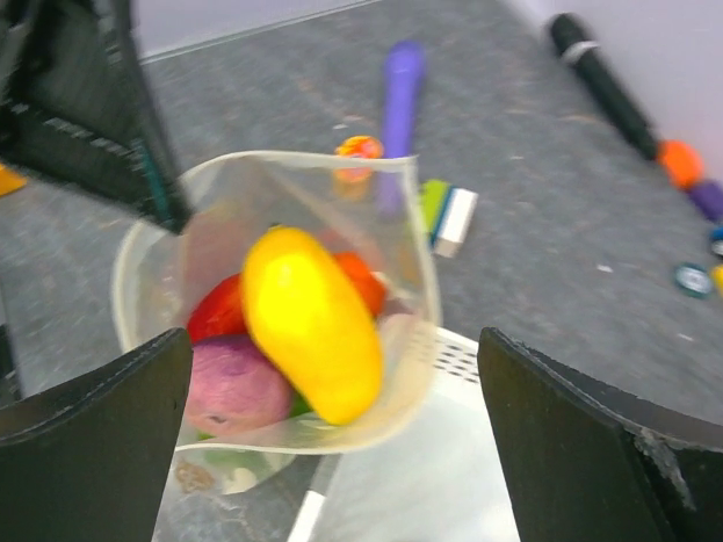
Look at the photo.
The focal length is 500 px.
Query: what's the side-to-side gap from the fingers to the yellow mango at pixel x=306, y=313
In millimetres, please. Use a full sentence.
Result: The arm's lateral step to align the jaws with the yellow mango at pixel x=306, y=313 is 15 mm left.
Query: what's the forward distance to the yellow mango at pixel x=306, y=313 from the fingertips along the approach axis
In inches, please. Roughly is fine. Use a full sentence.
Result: The approach depth from the fingertips to the yellow mango at pixel x=306, y=313 is about 3 in.
